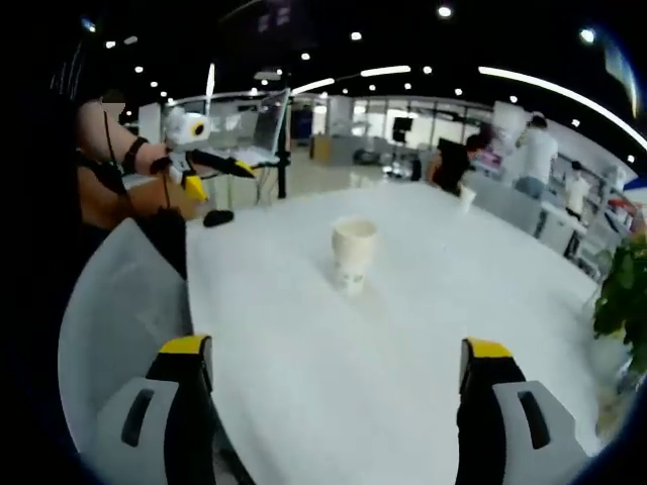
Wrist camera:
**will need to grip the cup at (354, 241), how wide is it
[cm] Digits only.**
6.1

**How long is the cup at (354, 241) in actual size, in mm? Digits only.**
131

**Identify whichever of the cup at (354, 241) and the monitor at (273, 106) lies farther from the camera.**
monitor

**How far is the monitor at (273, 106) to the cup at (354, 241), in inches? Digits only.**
25.2

